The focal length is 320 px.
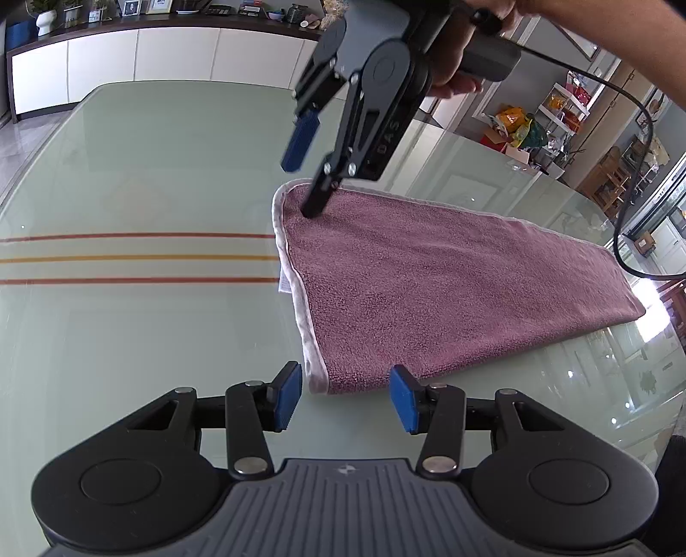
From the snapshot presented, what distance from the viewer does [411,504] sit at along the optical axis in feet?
0.17

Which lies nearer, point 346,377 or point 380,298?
point 346,377

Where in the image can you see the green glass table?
(150, 342)

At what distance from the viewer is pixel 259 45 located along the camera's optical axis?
1.03 metres

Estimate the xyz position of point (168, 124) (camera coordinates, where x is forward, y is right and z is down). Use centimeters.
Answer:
(24.0, -17.0, -16.9)

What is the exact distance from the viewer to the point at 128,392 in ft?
0.38

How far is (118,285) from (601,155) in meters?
3.98

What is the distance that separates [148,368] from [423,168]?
34.1 cm

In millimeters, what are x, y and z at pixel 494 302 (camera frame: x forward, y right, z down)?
(236, 117, 1)

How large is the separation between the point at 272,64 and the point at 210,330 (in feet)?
4.82

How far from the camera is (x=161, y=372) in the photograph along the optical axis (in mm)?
127

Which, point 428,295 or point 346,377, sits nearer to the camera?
point 346,377

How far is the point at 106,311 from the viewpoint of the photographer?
0.430 ft

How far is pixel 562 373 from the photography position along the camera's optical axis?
8.92 inches

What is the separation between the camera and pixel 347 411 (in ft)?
0.50

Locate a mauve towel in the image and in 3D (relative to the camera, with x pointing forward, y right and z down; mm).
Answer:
(450,291), at (226, 76, -7)

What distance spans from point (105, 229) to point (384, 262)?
18.9cm

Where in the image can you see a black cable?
[649,135]

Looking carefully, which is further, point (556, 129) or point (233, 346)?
point (556, 129)

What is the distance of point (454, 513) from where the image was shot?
1.87 inches
